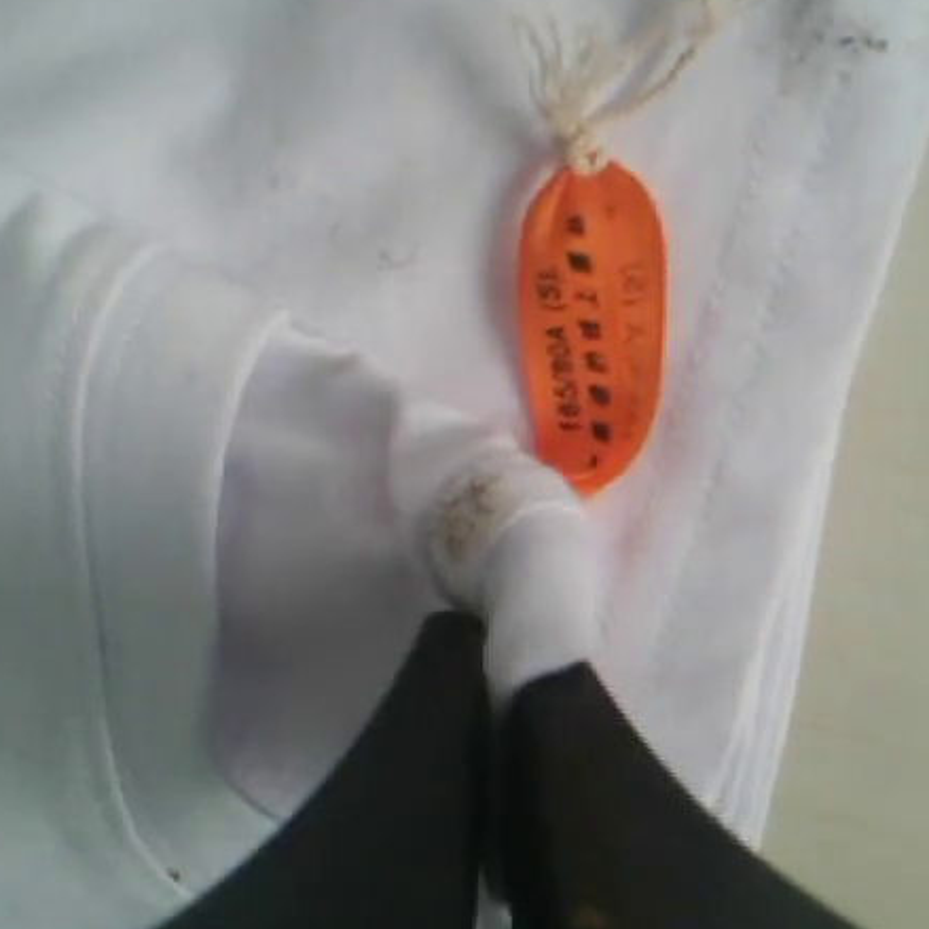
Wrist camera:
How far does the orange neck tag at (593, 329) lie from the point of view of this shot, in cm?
~13.5 centimeters

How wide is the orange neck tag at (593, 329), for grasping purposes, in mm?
~19 millimeters

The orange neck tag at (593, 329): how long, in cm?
~4.5 centimeters

